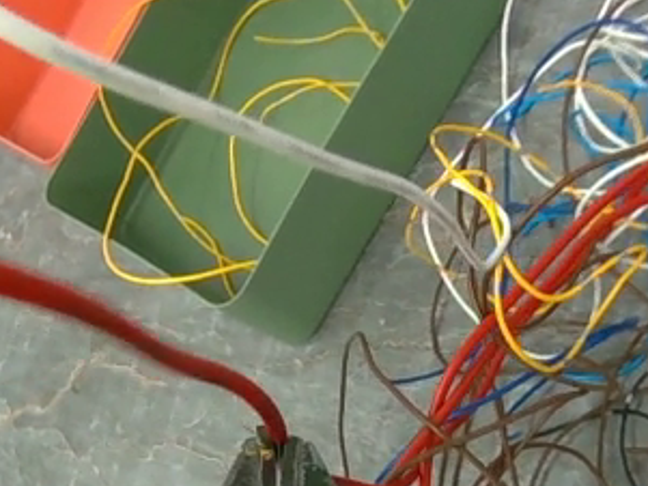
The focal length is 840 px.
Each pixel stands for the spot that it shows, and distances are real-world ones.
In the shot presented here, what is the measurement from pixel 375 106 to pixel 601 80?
0.095 metres

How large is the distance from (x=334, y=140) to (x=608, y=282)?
0.409 feet

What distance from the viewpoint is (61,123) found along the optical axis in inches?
23.83

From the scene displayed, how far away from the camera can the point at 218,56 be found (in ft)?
1.719

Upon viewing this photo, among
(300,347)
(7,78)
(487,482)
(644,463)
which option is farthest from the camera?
(7,78)

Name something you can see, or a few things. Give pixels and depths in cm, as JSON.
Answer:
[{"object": "green tray", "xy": [395, 127], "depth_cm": 38.5}]

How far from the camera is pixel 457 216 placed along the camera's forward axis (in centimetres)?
37.9

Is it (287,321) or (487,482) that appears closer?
(487,482)

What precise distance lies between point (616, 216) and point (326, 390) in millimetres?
150

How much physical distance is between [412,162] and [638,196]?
118 mm

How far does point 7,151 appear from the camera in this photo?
0.638 metres

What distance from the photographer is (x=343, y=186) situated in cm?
37.5

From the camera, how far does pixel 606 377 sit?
314mm

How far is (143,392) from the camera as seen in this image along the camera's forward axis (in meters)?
0.451

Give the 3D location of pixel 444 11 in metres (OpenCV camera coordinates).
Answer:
(0.052, -0.099, 0.380)

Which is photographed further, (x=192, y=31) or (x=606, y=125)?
(x=192, y=31)

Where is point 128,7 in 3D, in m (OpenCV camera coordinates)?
(-0.139, -0.166, 0.613)

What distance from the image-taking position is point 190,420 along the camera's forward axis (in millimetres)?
423
